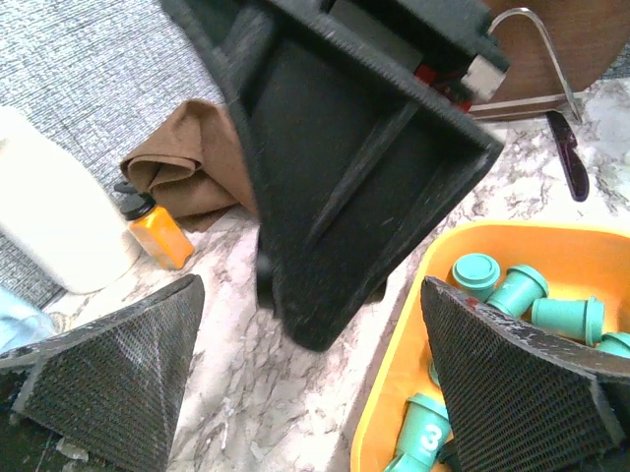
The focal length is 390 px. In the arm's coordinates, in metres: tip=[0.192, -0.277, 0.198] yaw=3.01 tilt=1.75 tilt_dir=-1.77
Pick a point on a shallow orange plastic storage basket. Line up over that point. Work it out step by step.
Shallow orange plastic storage basket: pixel (583, 261)
Where the gripper would land: (375, 432)
Error right in the image: about 0.176 m
Error up in the image: about 0.114 m
Image right, in the arm's axes = (cos(yaw), sin(yaw)) = (cos(3.01), sin(3.01)) = (-0.991, 0.131)
Image up, in the arm's axes = (-sin(yaw), cos(yaw)) = (-0.131, -0.991)
Move = error right * image right + error up * image up = 0.176 * (-0.991, 0.131) + 0.114 * (-0.131, -0.991) = (-0.189, -0.090) m
Goal = tip + move = (0.192, -0.277) + (-0.189, -0.090) = (0.003, -0.367) m
Distance to move = sqrt((-0.189)^2 + (-0.090)^2) = 0.209 m
Lined up to begin with (within 0.02 m)? 0.209 >= 0.02, so no
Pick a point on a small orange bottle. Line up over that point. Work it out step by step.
Small orange bottle: pixel (154, 226)
Where the gripper would land: (375, 432)
Error right in the image: about -0.245 m
Error up in the image: about 0.279 m
Image right, in the arm's axes = (cos(yaw), sin(yaw)) = (cos(3.01), sin(3.01)) = (-0.991, 0.131)
Image up, in the arm's axes = (-sin(yaw), cos(yaw)) = (-0.131, -0.991)
Move = error right * image right + error up * image up = -0.245 * (-0.991, 0.131) + 0.279 * (-0.131, -0.991) = (0.206, -0.309) m
Goal = tip + move = (0.192, -0.277) + (0.206, -0.309) = (0.398, -0.586) m
Distance to move = sqrt(0.206^2 + (-0.309)^2) = 0.371 m
Lined up to begin with (within 0.02 m)? 0.371 >= 0.02, so no
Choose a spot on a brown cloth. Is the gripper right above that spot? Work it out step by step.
Brown cloth: pixel (189, 164)
Where the gripper would land: (375, 432)
Error right in the image: about -0.180 m
Error up in the image: about 0.321 m
Image right, in the arm's axes = (cos(yaw), sin(yaw)) = (cos(3.01), sin(3.01)) = (-0.991, 0.131)
Image up, in the arm's axes = (-sin(yaw), cos(yaw)) = (-0.131, -0.991)
Move = error right * image right + error up * image up = -0.180 * (-0.991, 0.131) + 0.321 * (-0.131, -0.991) = (0.136, -0.342) m
Goal = tip + move = (0.192, -0.277) + (0.136, -0.342) = (0.328, -0.619) m
Distance to move = sqrt(0.136^2 + (-0.342)^2) = 0.368 m
Lined up (within 0.02 m)? 0.368 >= 0.02, so no
